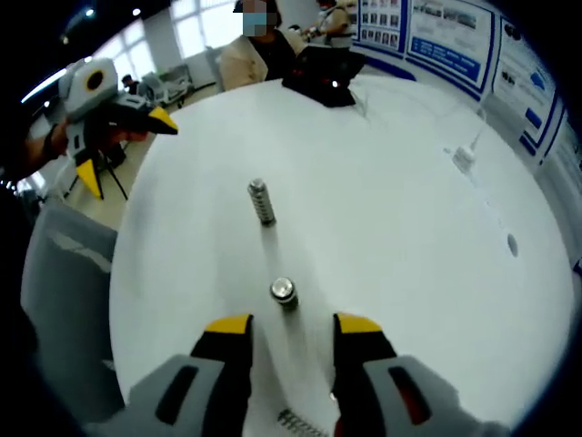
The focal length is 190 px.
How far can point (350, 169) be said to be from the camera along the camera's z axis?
228 millimetres

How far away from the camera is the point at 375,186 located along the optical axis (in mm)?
211

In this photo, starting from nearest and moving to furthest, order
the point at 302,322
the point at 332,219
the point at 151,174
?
the point at 302,322
the point at 332,219
the point at 151,174

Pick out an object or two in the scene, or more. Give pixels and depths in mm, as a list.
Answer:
- sprung pin (262, 202): 162 mm

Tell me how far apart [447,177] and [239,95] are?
0.521 m

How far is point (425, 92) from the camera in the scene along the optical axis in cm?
45.2

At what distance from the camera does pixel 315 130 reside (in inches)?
11.06

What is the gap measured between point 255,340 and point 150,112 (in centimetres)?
25.9

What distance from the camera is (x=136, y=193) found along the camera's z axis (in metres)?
0.247

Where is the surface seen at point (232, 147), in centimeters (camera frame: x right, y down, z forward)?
(-9.8, -12.3, 27.3)

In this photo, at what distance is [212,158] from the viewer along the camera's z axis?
264 millimetres

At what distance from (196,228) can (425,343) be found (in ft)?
0.858

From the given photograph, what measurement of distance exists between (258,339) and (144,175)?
13.69 inches

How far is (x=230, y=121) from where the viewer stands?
1.080 feet

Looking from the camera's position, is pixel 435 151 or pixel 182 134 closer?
pixel 435 151

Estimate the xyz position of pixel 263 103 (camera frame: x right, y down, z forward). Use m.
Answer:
(-0.070, -0.277, 0.364)

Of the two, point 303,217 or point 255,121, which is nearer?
point 303,217

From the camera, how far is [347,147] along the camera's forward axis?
252mm
